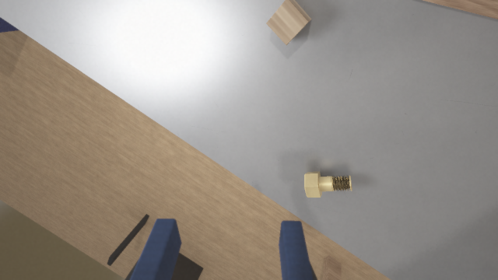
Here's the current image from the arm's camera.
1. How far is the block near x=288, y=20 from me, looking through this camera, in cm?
It's roughly 21.0 cm from the lens.
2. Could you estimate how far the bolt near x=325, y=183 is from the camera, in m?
0.296 m, roughly.
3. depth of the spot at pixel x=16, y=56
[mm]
It's about 1751 mm away.
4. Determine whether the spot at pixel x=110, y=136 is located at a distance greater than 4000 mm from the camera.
no
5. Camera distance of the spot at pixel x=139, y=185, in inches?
83.8 in, roughly.
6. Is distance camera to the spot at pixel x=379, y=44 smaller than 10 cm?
no
